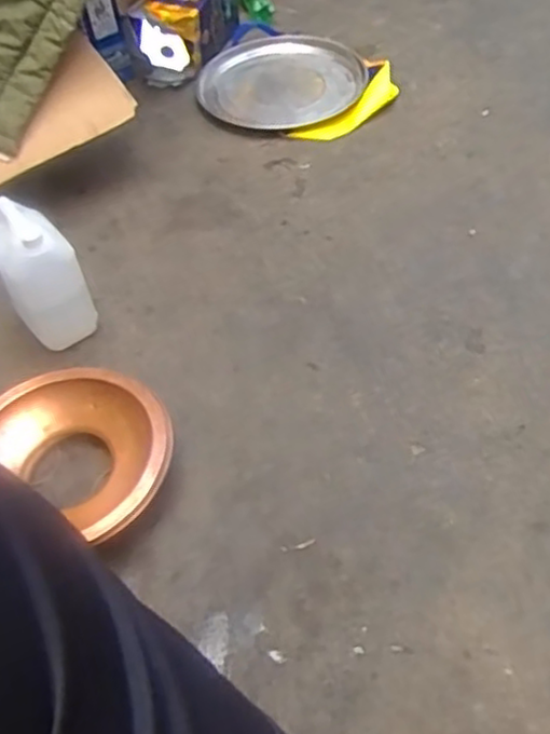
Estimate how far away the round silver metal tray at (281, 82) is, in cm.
168.6
